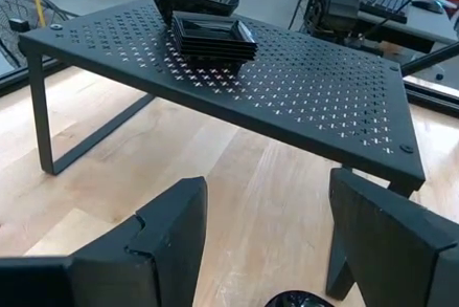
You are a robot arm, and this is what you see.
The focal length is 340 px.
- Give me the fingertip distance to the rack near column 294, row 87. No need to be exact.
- 20 cm
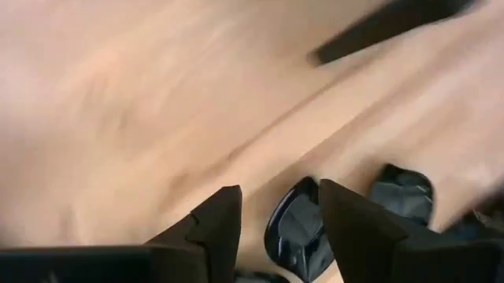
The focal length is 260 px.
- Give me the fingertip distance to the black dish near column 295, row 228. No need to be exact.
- 16 cm
